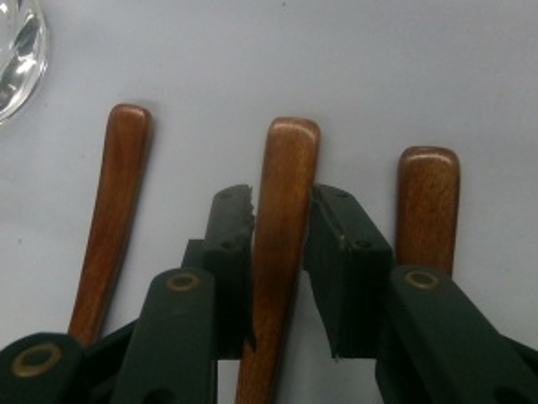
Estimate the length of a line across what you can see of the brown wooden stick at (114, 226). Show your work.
True span ~ 1.2 cm
Edges: (92, 222), (128, 229)
Span in the image = sqrt((128 - 92)**2 + (229 - 222)**2) = 37 px
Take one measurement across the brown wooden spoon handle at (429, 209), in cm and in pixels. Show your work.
True span ~ 1.5 cm
Edges: (397, 208), (455, 210)
Span in the image = sqrt((455 - 397)**2 + (210 - 208)**2) = 58 px
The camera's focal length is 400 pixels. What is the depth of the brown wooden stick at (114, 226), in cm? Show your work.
Depth = focal length * true span / span in the image = 400 * 1.2 / 37 = 13.0 cm
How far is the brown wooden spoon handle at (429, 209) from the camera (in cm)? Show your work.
Depth = focal length * true span / span in the image = 400 * 1.5 / 58 = 10.3 cm
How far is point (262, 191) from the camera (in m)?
0.12
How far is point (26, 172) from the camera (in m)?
0.15
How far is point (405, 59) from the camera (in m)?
0.12
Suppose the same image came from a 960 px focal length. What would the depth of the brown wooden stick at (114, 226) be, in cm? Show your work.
Depth = focal length * true span / span in the image = 960 * 1.2 / 37 = 31.1 cm
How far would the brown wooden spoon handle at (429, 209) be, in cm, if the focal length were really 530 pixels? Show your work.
Depth = focal length * true span / span in the image = 530 * 1.5 / 58 = 13.7 cm
